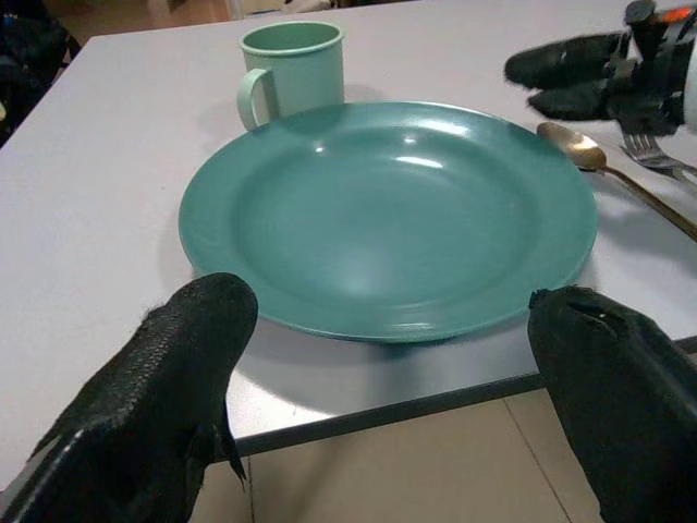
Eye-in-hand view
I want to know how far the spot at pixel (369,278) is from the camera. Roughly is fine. 9 in
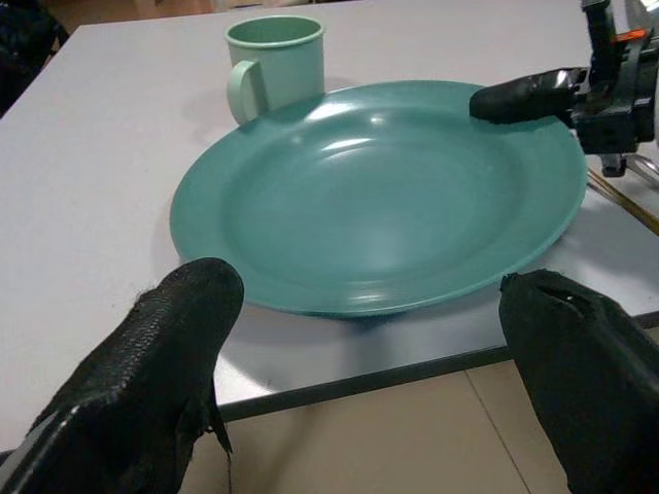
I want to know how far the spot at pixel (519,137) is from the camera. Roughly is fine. 10 in
